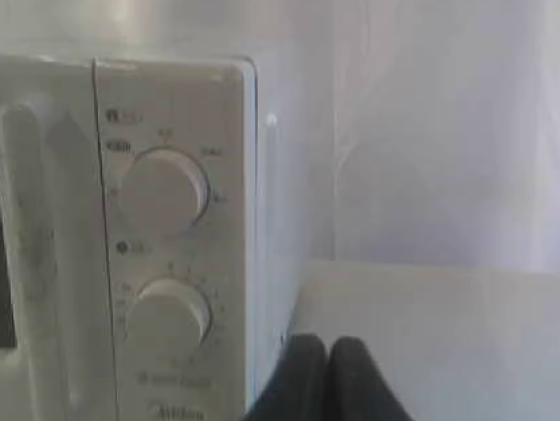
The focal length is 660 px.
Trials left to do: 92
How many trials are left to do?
92 trials
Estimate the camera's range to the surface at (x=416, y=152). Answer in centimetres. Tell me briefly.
69.8 cm from the camera.
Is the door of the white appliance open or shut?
Shut
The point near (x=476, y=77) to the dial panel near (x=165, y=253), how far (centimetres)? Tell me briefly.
About 43.2 cm.
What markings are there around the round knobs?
Small dark printed marks and symbols are arranged around the knobs.
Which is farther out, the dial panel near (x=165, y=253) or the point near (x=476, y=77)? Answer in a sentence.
The more distant is the point near (x=476, y=77).
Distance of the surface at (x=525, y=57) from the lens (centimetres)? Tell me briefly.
64.7 cm from the camera.
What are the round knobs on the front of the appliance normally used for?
Adjusting the appliance's settings
